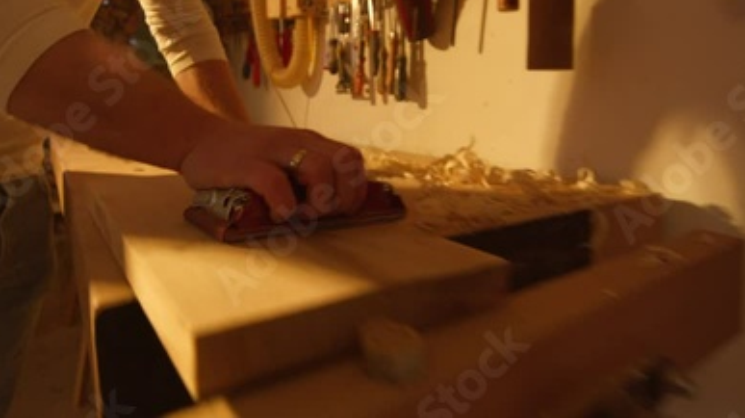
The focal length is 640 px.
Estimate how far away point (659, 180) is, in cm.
91.6
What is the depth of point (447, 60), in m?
1.31
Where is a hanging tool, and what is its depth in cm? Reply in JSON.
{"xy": [551, 10], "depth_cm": 98.5}
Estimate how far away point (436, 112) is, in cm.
136.8
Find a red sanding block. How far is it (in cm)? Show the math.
Pixel: (256, 214)
Edge pixels: (185, 218), (405, 209)
Apparent size = sqrt((405 - 185)^2 + (218 - 209)^2) = 220 px
True size: about 18.9 cm
Depth = focal length * true size / apparent size = 640 * 18.9 / 220 = 55.0 cm
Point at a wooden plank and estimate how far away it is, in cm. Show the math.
Pixel: (276, 284)
Edge pixels: (126, 272), (499, 295)
Apparent size = sqrt((499 - 126)^2 + (295 - 272)^2) = 374 px
True size: about 28.1 cm
Depth = focal length * true size / apparent size = 640 * 28.1 / 374 = 48.1 cm
